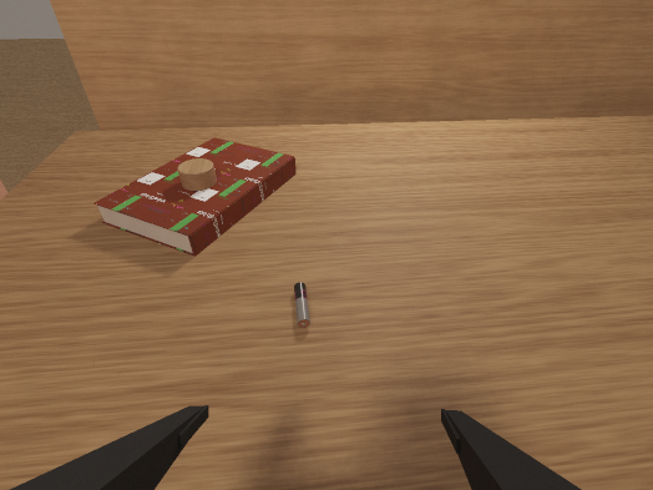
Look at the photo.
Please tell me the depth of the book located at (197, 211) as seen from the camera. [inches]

16.7 in

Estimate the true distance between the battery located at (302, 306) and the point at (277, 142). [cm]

35.3 cm

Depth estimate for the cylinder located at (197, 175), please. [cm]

44.4 cm

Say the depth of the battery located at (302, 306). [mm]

334 mm

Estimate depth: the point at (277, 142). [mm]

616 mm

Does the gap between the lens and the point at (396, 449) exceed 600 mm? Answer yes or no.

no

